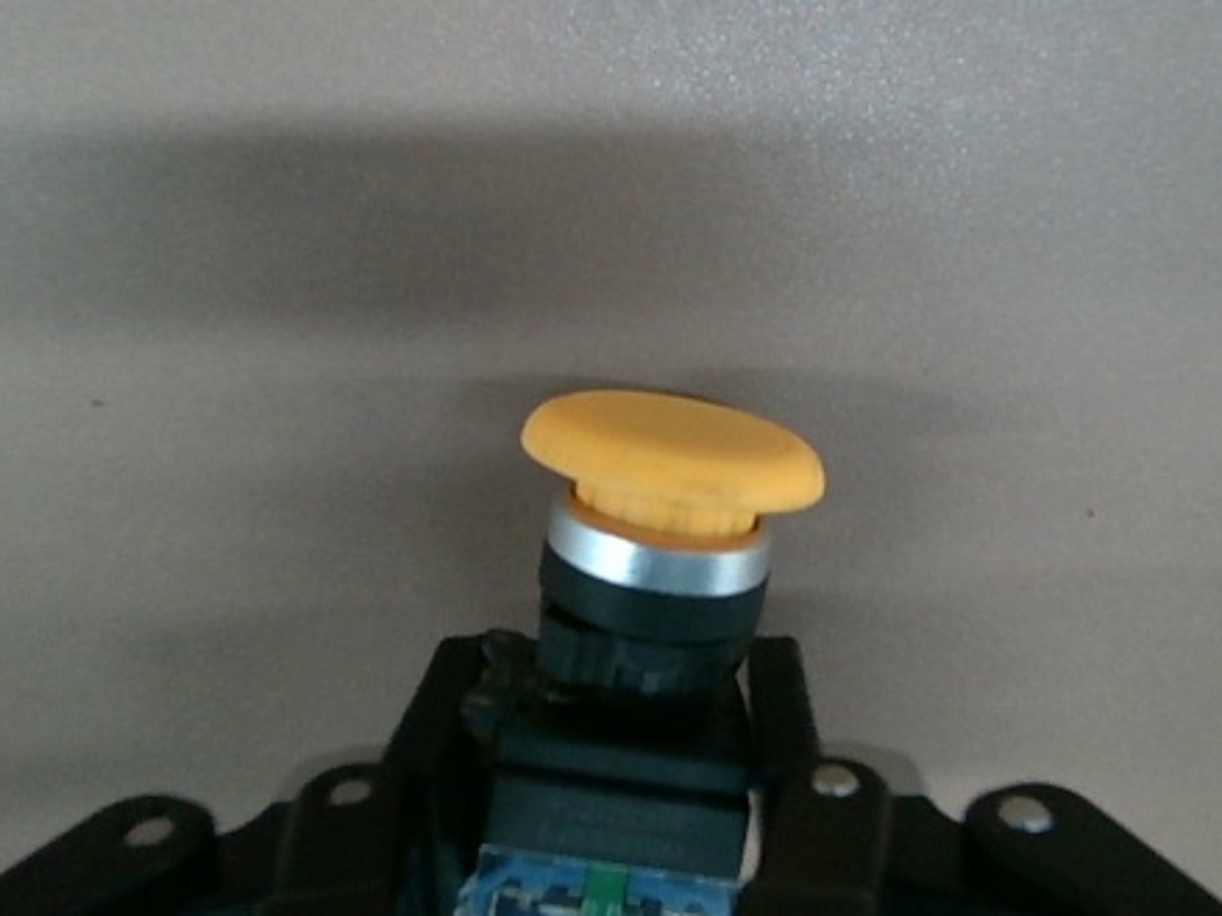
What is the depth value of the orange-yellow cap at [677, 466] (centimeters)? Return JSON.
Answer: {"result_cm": 13}
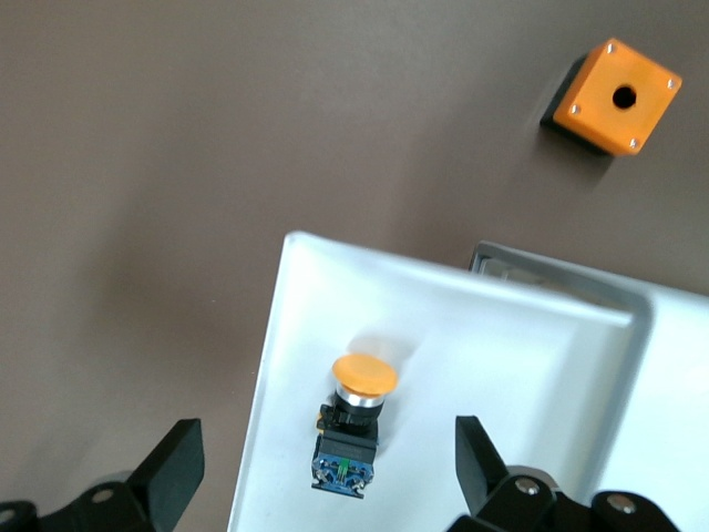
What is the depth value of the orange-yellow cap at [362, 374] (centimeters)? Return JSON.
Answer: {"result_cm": 25}
